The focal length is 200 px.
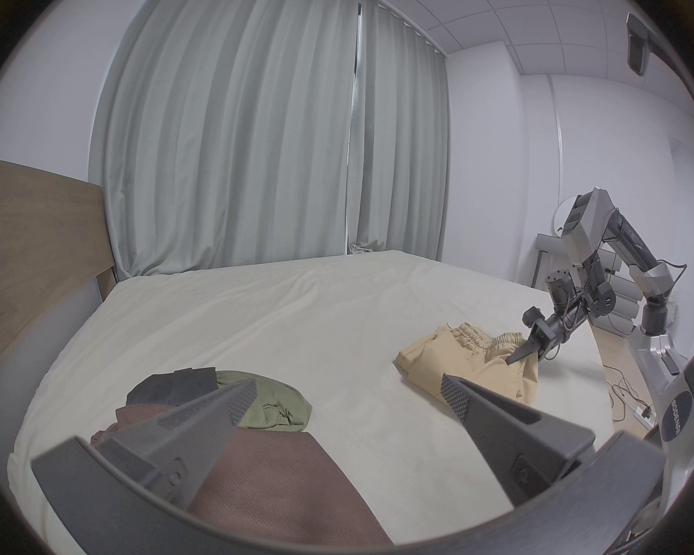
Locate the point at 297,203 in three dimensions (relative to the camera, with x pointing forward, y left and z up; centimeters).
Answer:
(117.4, 30.6, 46.1)

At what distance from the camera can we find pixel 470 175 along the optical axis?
1.775m

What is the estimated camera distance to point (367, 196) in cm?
144.4

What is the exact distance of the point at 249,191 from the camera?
0.976 metres

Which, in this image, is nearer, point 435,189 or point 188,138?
point 188,138

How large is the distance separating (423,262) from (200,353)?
4.281 ft

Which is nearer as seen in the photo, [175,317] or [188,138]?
[175,317]

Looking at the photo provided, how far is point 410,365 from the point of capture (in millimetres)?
334

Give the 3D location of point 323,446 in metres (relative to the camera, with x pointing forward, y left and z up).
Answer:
(0.203, 0.030, -0.216)

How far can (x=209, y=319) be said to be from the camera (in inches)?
17.96

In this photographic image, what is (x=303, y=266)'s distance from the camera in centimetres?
105.0

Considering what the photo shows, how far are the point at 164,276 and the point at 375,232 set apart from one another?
4.746 feet

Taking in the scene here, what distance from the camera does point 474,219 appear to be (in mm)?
1848

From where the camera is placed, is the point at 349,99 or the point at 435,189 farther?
the point at 435,189

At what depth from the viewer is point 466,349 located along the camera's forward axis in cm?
37.1

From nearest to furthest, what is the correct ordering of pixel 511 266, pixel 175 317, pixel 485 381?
pixel 485 381, pixel 175 317, pixel 511 266

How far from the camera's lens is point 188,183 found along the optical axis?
0.766m

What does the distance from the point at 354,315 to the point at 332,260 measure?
2.499 feet

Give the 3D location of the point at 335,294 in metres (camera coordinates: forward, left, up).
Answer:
(0.696, 0.041, -0.060)

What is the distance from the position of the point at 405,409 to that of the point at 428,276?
32.11 inches

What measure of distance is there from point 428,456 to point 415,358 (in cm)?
17.2

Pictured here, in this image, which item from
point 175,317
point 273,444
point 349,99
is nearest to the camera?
point 273,444

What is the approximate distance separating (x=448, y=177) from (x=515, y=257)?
115.3 cm
